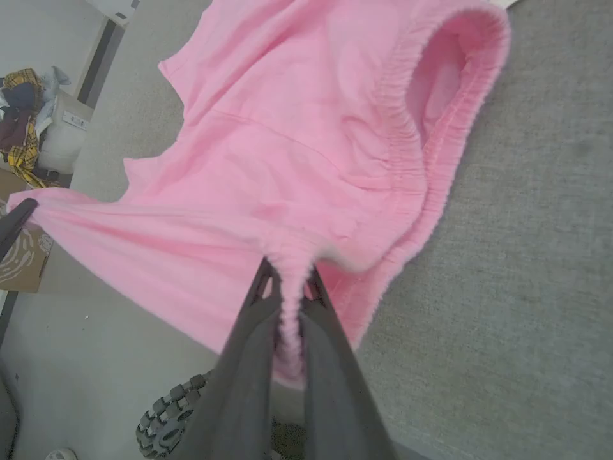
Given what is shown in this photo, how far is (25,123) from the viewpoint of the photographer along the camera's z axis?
1154 mm

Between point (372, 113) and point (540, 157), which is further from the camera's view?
point (372, 113)

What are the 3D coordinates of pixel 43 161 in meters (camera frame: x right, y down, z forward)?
(-1.166, -0.303, 1.275)

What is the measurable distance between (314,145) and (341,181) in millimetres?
33

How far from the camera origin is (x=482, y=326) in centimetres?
14.3

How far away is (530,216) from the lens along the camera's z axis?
0.451 ft

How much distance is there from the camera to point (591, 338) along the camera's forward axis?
0.403 ft

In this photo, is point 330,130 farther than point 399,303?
Yes

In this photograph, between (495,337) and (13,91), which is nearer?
(495,337)

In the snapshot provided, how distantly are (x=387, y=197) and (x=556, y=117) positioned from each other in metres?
0.07

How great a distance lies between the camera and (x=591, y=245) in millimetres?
126

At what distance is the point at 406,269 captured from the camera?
16.3 centimetres

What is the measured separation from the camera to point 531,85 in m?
0.14

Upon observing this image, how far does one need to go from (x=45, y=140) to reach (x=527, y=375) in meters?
1.68

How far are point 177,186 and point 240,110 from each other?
81 millimetres

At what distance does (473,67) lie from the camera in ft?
0.50

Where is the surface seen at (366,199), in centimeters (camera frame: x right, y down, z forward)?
(3.1, -1.6, 17.0)
